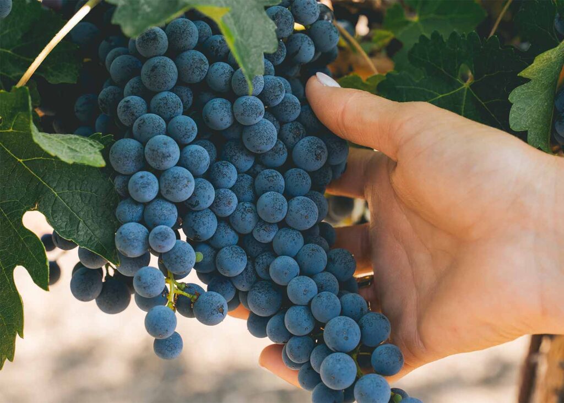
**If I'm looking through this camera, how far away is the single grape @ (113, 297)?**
approximately 0.316 m

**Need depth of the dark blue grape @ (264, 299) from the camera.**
approximately 0.302 m

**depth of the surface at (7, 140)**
approximately 0.293 m

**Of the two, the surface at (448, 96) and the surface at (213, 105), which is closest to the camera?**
the surface at (213, 105)

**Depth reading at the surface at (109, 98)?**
approximately 0.304 m

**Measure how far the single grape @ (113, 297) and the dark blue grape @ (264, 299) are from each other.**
approximately 0.061 m

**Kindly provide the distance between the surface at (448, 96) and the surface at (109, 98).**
approximately 0.146 m

